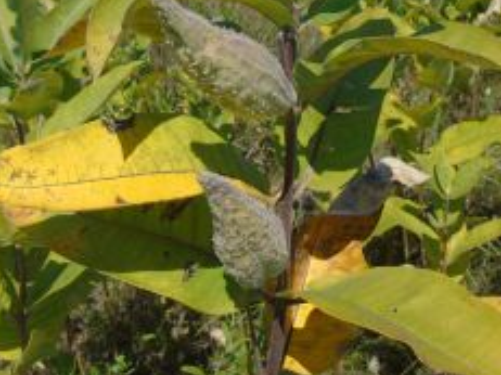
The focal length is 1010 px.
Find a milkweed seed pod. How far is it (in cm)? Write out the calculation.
Pixel: (224, 61)
Edges: (152, 3), (287, 111)
Span in pixels = sqrt((287 - 152)**2 + (111 - 3)**2) = 173 px
Actual span ~ 8.9 cm
Depth = focal length * actual span / span in pixels = 1010 * 8.9 / 173 = 52.0 cm
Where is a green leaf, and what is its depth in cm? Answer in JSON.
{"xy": [424, 46], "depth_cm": 52.1}
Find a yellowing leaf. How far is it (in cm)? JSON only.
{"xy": [107, 165], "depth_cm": 55.5}
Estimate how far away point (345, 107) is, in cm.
63.4
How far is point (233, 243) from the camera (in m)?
0.527
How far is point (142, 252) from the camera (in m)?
0.600
